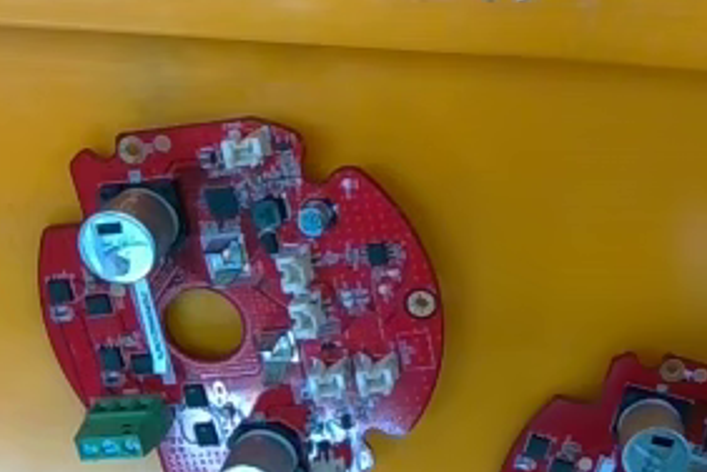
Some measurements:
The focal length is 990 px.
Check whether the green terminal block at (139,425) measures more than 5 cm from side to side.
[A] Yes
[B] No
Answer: B
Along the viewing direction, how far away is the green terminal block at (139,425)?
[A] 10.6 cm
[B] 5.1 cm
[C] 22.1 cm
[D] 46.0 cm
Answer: C
